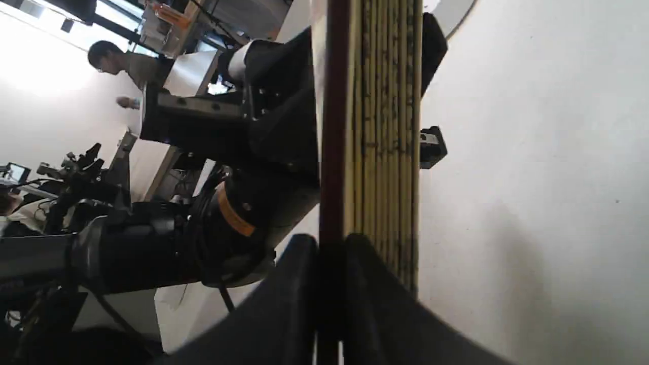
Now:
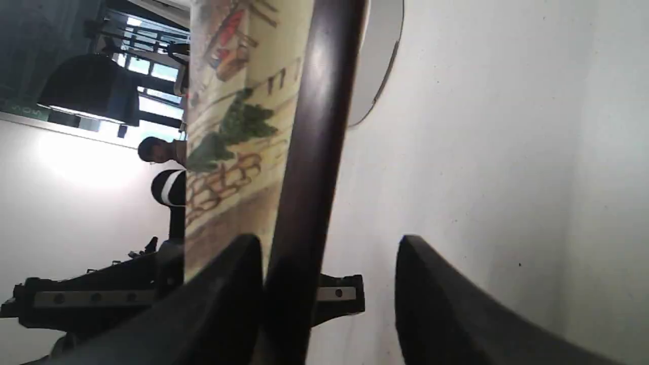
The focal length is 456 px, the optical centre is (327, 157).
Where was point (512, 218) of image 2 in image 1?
[611, 162]
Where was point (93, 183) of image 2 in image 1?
[31, 73]
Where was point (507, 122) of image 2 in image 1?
[618, 81]
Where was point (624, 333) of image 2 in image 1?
out of view
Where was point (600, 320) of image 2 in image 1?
out of view
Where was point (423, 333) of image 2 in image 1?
on the gripper
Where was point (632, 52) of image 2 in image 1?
out of view
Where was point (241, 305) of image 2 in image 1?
on the gripper
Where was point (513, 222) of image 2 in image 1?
[612, 165]
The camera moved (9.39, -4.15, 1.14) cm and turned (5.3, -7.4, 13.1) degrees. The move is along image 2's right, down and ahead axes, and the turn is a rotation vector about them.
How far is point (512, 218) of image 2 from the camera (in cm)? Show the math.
In image 1: (611, 162)
Lens distortion: small
Without the rotation = (611, 162) rotated by (-5.3, 7.4, -13.1) degrees = (697, 129)
Shift in x = 697 - 512 = 185 px
Pixels from centre = 697 - 327 = 370 px
Depth = (focal length * move right - pixels from centre * move ahead) / shift = (456 * 9.39 - 370 * 1.14) / 185 = (4281.84 - 421.8) / 185 = 3860.04 / 185 = 20.9 cm
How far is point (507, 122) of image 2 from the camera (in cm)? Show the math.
In image 1: (618, 81)
Lens distortion: small
Without the rotation = (618, 81) rotated by (-5.3, 7.4, -13.1) degrees = (679, 43)
Shift in x = 679 - 507 = 172 px
Pixels from centre = 679 - 327 = 352 px
Depth = (focal length * move right - pixels from centre * move ahead) / shift = (456 * 9.39 - 352 * 1.14) / 172 = (4281.84 - 401.28) / 172 = 3880.56 / 172 = 22.6 cm
